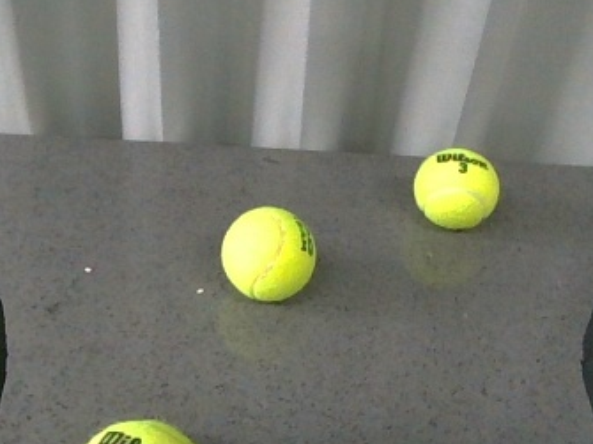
Q: Estimate the distance from the camera to point (533, 301).
A: 56 cm.
Q: Point (130, 237) and point (11, 344): which of them is farther from the lens?
A: Point (130, 237).
Q: I want to know how far point (308, 92) is from the camera.
A: 67 cm.
Q: In this picture, how far from the camera is point (337, 190)?
A: 66 cm.
Q: How far from the camera would you say point (59, 428) is?
A: 40 cm.
Q: Find the depth of point (383, 25).
A: 66 cm.
Q: From point (59, 428), how far is point (308, 92)?
A: 39 cm.
Q: How far is point (130, 237) to point (533, 301)?
A: 31 cm.
